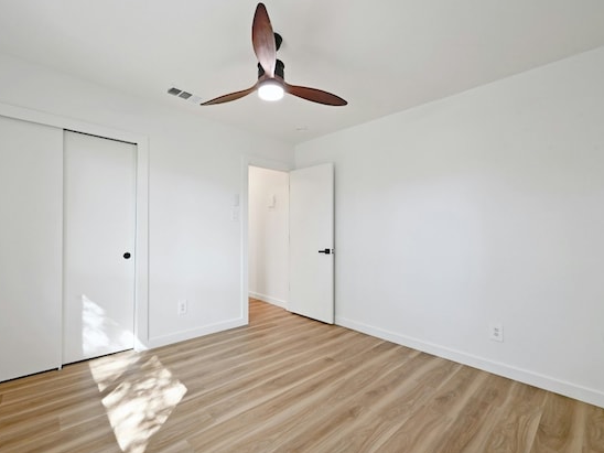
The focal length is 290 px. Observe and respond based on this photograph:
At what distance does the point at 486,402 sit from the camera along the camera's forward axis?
2160mm

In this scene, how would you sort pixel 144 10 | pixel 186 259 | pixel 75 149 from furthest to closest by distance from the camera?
pixel 186 259 > pixel 75 149 > pixel 144 10

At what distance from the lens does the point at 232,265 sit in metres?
3.53

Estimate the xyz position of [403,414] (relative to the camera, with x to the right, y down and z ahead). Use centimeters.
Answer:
(66, 124, 197)

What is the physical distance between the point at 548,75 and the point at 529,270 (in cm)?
152

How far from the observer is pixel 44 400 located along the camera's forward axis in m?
1.92

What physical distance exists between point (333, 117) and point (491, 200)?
1.77 meters

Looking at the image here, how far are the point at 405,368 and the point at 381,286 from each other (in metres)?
0.95

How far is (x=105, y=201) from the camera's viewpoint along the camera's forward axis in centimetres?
262

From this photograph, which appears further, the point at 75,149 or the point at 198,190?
the point at 198,190

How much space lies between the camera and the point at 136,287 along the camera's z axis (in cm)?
278

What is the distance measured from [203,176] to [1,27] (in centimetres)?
186

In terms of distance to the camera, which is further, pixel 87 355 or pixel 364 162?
pixel 364 162

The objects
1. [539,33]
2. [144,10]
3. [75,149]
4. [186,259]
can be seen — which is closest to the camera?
[144,10]

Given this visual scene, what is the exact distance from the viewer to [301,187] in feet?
13.5

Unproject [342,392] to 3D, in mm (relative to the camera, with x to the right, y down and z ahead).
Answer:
(290, 1233, 2196)

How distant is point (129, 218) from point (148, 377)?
146cm

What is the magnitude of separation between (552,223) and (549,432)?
1.43 m

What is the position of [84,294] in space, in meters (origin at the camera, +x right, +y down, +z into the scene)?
(-1.96, 0.61, 2.51)

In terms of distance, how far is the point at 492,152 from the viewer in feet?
8.71

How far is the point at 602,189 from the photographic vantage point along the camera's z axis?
2.21 m

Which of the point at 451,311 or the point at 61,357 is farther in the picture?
the point at 451,311

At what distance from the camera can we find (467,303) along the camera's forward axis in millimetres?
2776
